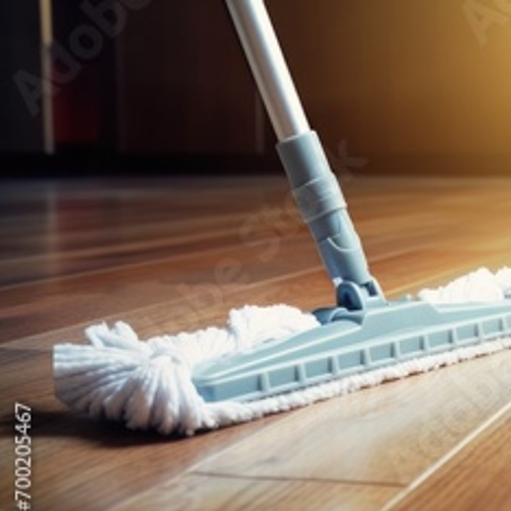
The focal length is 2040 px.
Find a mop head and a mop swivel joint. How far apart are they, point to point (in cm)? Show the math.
Mop head: pixel (173, 357), depth ≈ 148.9 cm
Mop swivel joint: pixel (328, 221), depth ≈ 164.3 cm
Gap across the image ≈ 14.4 cm
Depth gap = 164.3 - 148.9 = 15.4 cm
Total distance = sqrt(gap across the image^2 + depth gap^2) = sqrt(14.4^2 + 15.4^2) = 21.1 cm
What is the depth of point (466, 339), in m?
1.737
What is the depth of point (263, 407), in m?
1.509
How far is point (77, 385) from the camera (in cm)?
149.0
